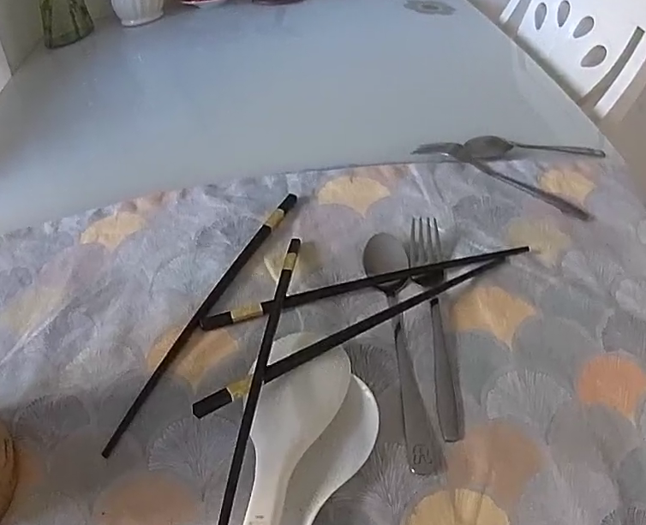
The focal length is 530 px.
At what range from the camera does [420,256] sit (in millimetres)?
379

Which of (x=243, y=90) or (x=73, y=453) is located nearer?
(x=73, y=453)

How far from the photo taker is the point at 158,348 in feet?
1.081

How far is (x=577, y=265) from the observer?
378mm

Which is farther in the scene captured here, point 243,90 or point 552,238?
point 243,90

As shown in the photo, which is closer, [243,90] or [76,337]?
[76,337]

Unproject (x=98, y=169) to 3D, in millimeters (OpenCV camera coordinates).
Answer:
(-222, -104, 495)

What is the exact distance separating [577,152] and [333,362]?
375 mm

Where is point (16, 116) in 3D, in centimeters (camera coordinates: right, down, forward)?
(-42.0, -23.1, 63.4)

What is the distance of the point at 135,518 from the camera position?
0.250 meters

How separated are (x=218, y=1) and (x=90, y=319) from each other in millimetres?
721

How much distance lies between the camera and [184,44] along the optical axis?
730 mm

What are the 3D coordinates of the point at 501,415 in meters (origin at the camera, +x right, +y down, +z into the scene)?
(0.106, 0.087, 0.289)

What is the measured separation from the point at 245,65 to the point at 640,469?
62.0cm

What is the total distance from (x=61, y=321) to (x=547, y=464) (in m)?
0.339

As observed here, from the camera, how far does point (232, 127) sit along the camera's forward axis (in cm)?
53.1

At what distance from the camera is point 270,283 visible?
36.7 centimetres

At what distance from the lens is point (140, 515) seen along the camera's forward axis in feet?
0.822

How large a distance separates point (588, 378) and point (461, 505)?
126 millimetres

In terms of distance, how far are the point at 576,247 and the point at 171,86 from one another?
1.636ft

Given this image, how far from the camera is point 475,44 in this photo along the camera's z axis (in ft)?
2.361

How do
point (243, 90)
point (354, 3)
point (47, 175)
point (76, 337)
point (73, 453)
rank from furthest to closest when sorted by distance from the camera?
point (354, 3) → point (243, 90) → point (47, 175) → point (76, 337) → point (73, 453)

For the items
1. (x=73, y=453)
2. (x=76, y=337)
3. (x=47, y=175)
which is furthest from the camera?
(x=47, y=175)
